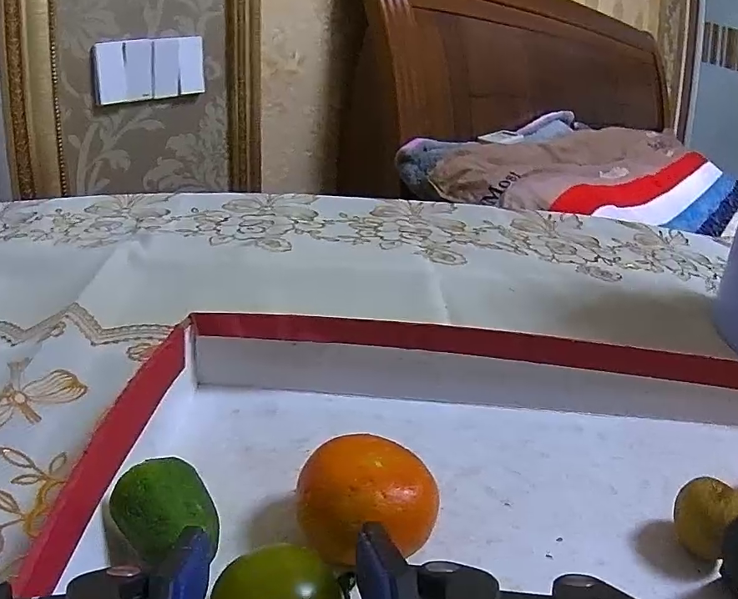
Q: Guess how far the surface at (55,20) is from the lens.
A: ~0.685 m.
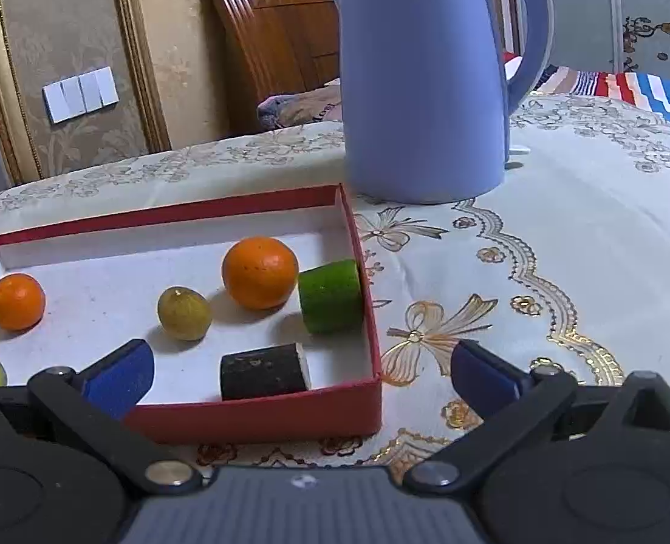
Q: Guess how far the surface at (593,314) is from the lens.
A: ~0.218 m.
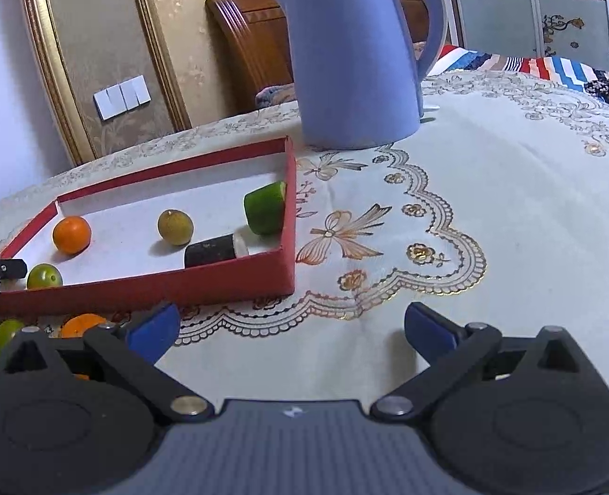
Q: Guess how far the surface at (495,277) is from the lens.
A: ~0.179 m.
